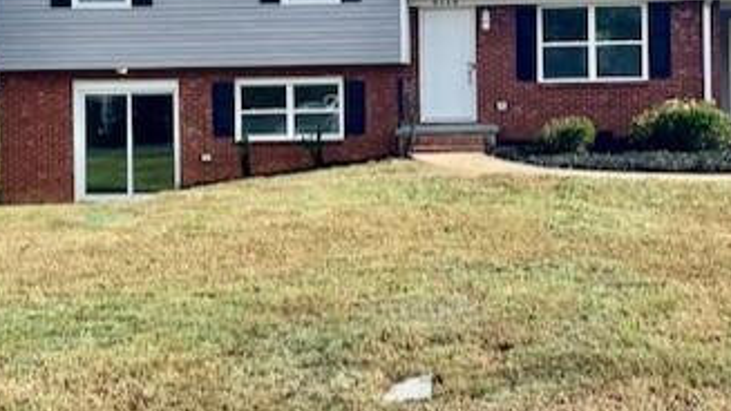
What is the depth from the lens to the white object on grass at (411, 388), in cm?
462.1
